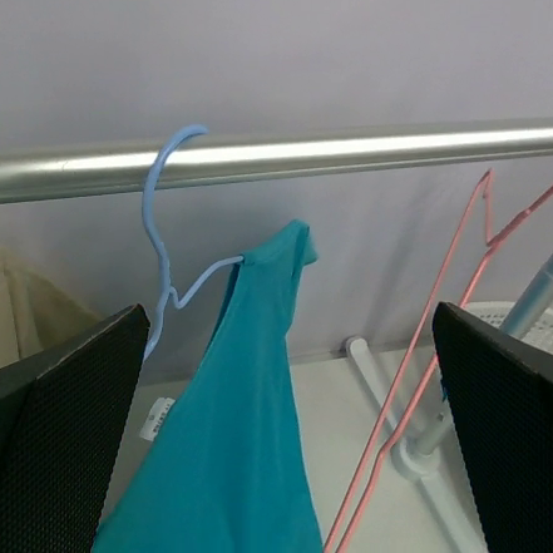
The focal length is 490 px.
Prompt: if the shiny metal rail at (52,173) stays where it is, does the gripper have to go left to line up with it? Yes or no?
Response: Yes.

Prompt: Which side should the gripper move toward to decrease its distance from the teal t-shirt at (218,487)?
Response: Left.

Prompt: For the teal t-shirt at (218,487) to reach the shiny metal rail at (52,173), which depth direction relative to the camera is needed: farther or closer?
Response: Closer.

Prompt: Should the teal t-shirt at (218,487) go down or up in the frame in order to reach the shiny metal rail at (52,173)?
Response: Up.

